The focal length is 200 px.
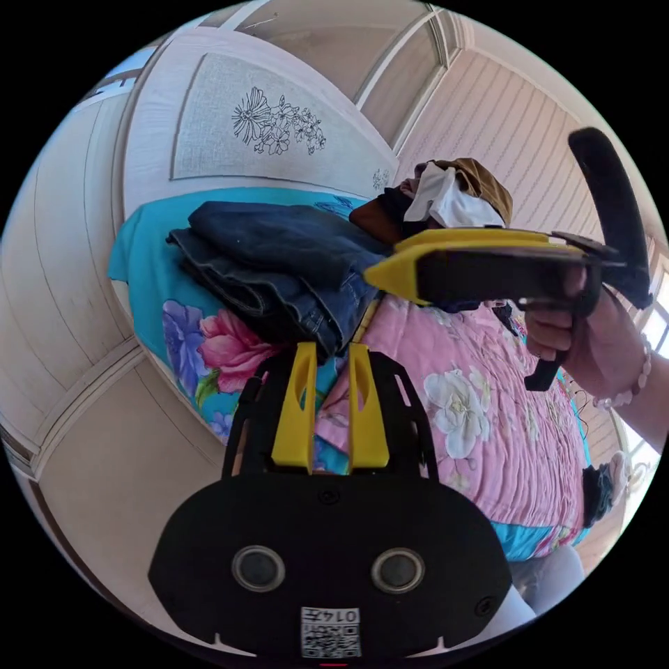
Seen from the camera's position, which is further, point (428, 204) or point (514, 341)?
point (514, 341)

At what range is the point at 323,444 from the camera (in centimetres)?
19.0

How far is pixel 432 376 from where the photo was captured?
0.875 feet

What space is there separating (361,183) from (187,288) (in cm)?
143.1

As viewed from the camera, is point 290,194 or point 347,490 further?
point 290,194

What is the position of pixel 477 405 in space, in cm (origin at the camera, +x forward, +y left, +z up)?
(26.4, -22.9, -10.6)

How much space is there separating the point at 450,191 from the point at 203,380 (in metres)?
0.512

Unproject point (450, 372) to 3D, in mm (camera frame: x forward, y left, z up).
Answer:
(288, -185, -51)

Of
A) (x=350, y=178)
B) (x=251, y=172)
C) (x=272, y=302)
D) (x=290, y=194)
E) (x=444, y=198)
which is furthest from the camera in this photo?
(x=350, y=178)

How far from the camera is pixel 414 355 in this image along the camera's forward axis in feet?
0.927

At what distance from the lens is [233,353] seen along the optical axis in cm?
21.6

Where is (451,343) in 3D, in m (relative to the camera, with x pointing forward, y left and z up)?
(0.350, -0.227, -0.006)

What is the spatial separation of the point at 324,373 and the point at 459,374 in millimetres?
236

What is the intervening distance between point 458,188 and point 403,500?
47.5cm

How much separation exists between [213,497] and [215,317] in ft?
0.759

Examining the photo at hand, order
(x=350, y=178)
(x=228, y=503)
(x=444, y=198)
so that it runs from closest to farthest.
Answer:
(x=228, y=503)
(x=444, y=198)
(x=350, y=178)

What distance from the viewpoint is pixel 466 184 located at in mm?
266

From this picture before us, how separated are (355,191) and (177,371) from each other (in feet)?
4.818

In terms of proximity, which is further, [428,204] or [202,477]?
[202,477]

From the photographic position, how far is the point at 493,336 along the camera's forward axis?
0.548 metres

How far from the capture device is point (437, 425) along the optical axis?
0.219 m

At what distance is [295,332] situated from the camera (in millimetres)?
202

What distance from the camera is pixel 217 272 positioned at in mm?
192
